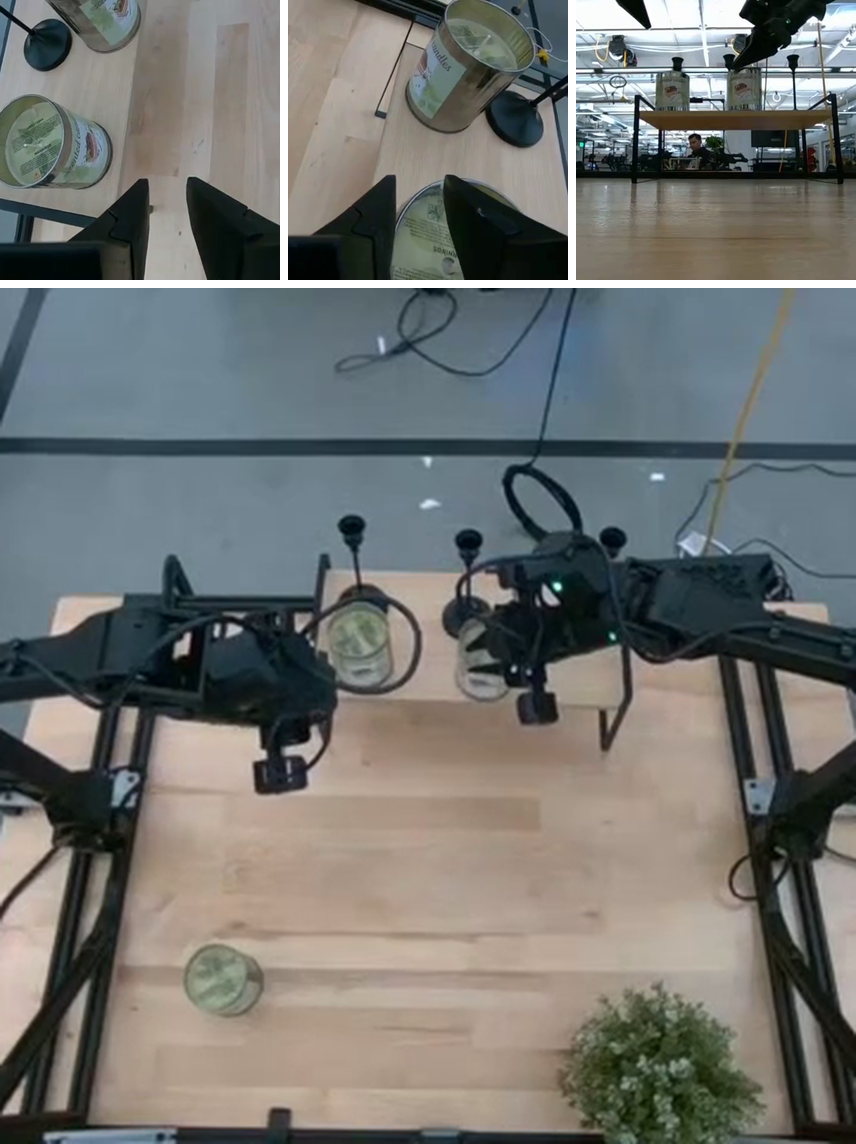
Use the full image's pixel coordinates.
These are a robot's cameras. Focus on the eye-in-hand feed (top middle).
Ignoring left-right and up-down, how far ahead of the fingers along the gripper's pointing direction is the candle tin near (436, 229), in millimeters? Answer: 66 mm.
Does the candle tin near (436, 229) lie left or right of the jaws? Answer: Right.
